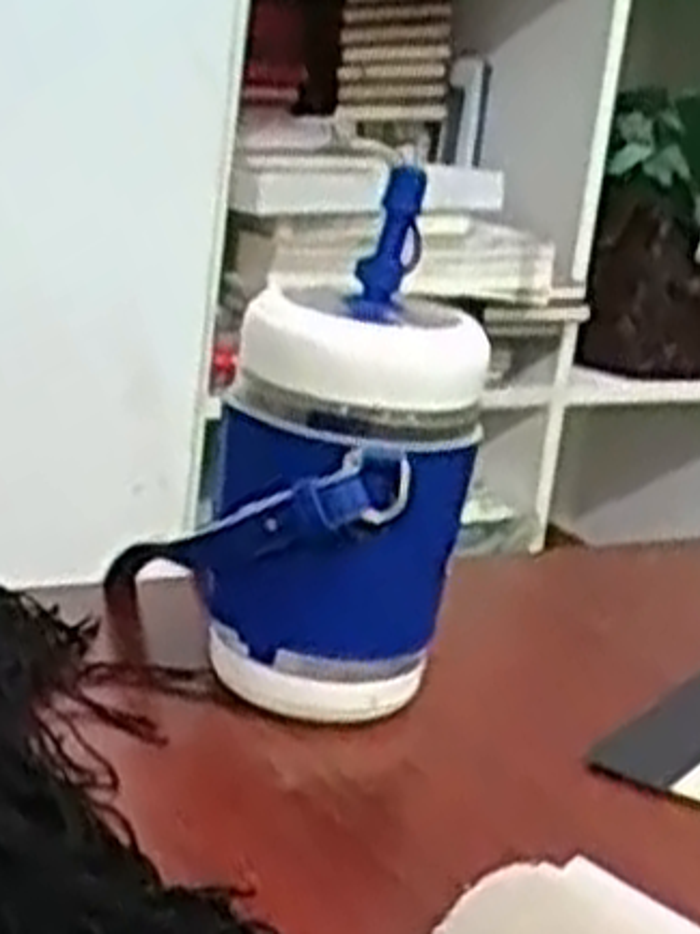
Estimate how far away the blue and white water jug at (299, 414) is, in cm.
60.5
